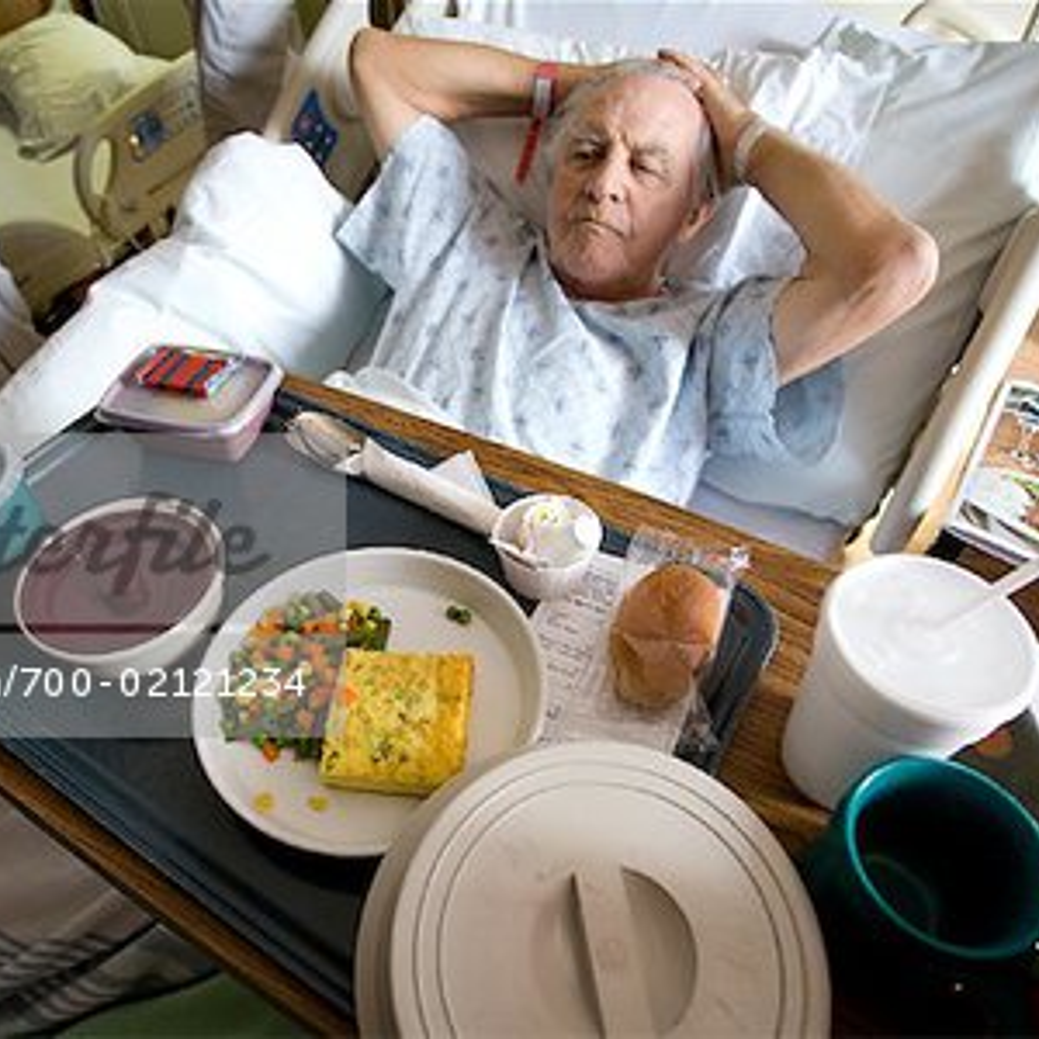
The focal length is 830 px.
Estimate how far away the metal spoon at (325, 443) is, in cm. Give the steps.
Opposite edges: (290, 419), (356, 456)
Actual size across the line of sight ≈ 7.0 cm
Size in pixels = √((356 − 290)² + (456 − 419)²) = 76 px
Depth = focal length × actual size / size in pixels = 830 × 7.0 / 76 = 76.4 cm
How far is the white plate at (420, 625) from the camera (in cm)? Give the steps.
Opposite edges: (192, 702), (545, 702)
Actual size across the line of sight ≈ 25.8 cm
Size in pixels = 545 − 192 = 353 px
Depth = focal length × actual size / size in pixels = 830 × 25.8 / 353 = 60.7 cm
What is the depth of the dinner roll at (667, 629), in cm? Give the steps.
Opposite edges: (667, 563), (667, 711)
Actual size across the line of sight ≈ 10.3 cm
Size in pixels = 711 − 563 = 148 px
Depth = focal length × actual size / size in pixels = 830 × 10.3 / 148 = 57.8 cm
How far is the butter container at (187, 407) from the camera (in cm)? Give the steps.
Opposite edges: (121, 373), (266, 421)
Actual size across the line of sight ≈ 13.7 cm
Size in pixels = √((266 − 121)² + (421 − 373)²) = 153 px
Depth = focal length × actual size / size in pixels = 830 × 13.7 / 153 = 74.3 cm
